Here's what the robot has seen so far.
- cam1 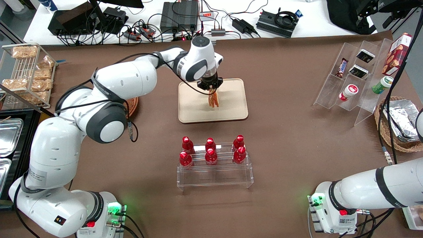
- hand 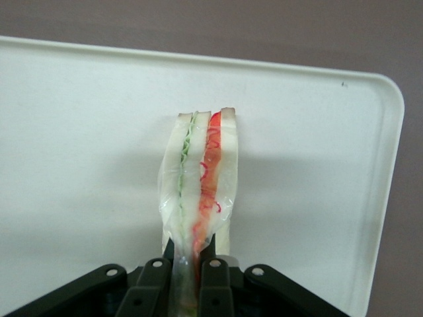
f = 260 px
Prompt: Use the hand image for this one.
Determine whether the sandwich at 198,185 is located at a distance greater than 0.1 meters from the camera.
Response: Yes.

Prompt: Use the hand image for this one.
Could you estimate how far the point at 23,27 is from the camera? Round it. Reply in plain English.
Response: The estimated depth of the point at 23,27 from the camera is 0.20 meters.

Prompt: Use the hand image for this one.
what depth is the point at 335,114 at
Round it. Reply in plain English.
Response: Judging by eye, the point at 335,114 is 0.24 meters from the camera.

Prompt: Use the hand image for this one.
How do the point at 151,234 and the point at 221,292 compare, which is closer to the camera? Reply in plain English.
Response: Comparing how far the point at 151,234 and the point at 221,292 are from the camera, the nearer is the point at 221,292.

